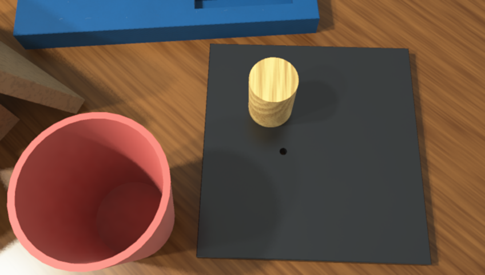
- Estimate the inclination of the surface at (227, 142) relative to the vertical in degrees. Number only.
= 90
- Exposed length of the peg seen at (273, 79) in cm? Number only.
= 3.7
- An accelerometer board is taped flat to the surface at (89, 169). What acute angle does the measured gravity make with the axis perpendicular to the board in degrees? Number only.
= 82
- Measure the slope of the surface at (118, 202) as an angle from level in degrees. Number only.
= 0
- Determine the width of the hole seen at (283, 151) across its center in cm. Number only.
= 0.4
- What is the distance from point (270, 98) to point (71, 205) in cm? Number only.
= 11.7
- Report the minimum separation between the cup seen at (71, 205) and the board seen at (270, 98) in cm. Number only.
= 1.4
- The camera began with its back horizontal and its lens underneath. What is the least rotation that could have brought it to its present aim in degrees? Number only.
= 20
